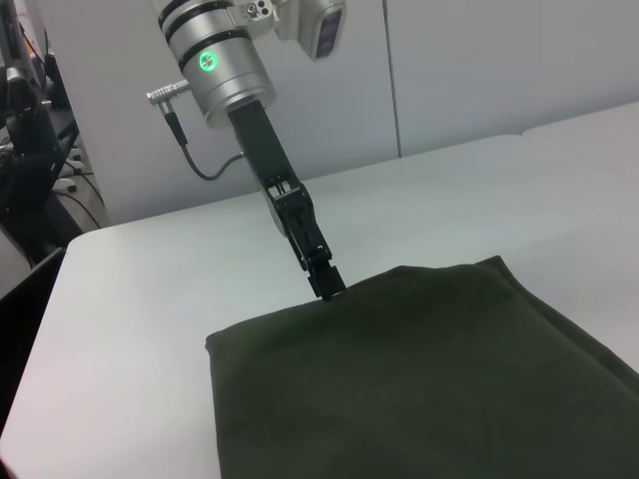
Q1. is the spot at (124, 152) further away than 100 cm from cam
Write 1 for yes and 0 for no.
A1. 0

Q2. Can you see whether the spot at (337, 97) or the spot at (203, 335) is farther from the camera?
A2. The spot at (337, 97) is more distant.

Q3. How far apart, point to point, are the spot at (418, 85) and the spot at (449, 19)?
A3. Somewhere around 8.9 cm.

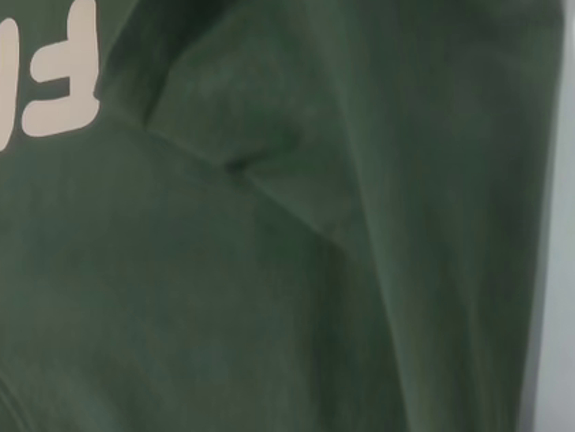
Q4. is the spot at (518, 175) further away than 10 cm from cam
Write 1 for yes and 0 for no.
A4. 1

Q5. Can you see whether the spot at (391, 408) or the spot at (56, 107) is farther from the camera?
A5. The spot at (56, 107) is more distant.

Q6. How far apart, point to point, are the spot at (518, 175) and the spot at (568, 197)?
A6. Somewhere around 1.3 cm.

